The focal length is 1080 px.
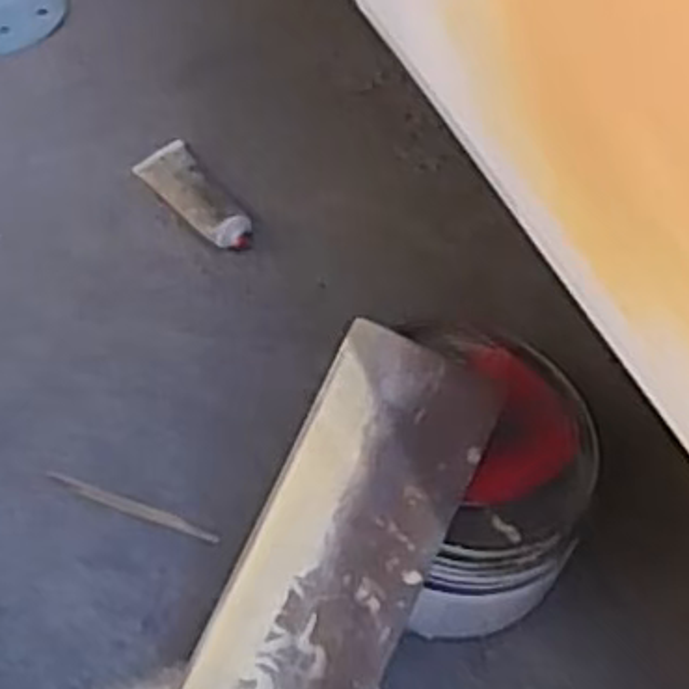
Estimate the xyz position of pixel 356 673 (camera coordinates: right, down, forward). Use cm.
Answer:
(0.3, 15.6, 55.4)

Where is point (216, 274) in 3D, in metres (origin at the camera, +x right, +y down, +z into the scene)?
(-0.090, -0.049, 0.761)

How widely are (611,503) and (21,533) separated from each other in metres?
0.376

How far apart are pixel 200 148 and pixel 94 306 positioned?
0.156 meters

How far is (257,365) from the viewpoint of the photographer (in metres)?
0.729

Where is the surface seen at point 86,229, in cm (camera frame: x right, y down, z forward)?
(-18.7, -8.2, 76.7)

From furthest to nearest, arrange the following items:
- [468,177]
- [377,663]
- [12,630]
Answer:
[468,177] > [12,630] > [377,663]

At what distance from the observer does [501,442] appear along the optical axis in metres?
0.604

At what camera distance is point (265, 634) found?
1.848ft

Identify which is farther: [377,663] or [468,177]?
[468,177]

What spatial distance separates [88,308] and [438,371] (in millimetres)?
277

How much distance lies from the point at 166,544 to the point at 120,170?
0.287 m

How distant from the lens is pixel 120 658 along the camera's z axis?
62.2cm

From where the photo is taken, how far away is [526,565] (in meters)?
0.580

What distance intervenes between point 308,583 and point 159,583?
122 mm

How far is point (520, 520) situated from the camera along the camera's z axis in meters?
0.595

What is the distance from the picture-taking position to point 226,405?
0.712 metres

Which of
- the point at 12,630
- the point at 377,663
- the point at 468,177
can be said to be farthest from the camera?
the point at 468,177

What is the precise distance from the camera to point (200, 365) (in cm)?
72.6

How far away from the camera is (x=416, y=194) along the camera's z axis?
80.8cm

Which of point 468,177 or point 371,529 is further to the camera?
point 468,177

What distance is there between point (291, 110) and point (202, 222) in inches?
5.37
